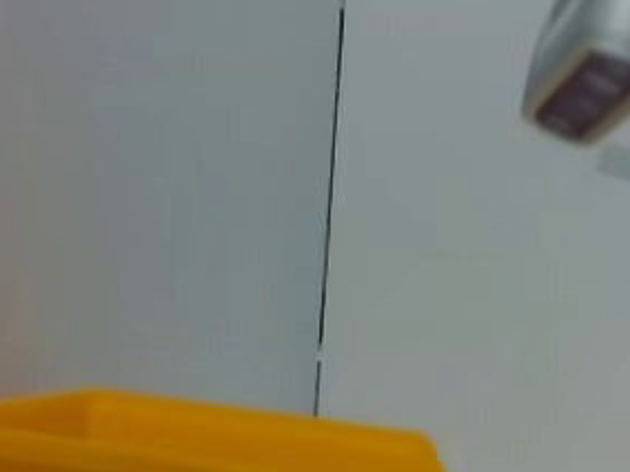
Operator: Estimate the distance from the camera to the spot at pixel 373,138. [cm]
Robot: approximately 90.4 cm
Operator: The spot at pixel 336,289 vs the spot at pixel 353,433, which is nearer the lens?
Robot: the spot at pixel 353,433
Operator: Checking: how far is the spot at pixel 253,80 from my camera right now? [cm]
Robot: approximately 82.1 cm
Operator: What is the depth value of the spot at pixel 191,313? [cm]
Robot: approximately 77.7 cm
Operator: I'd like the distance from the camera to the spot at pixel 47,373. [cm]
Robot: approximately 66.6 cm
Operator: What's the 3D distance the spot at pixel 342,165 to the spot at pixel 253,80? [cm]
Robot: approximately 11.7 cm
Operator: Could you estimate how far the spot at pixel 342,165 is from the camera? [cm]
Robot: approximately 91.3 cm
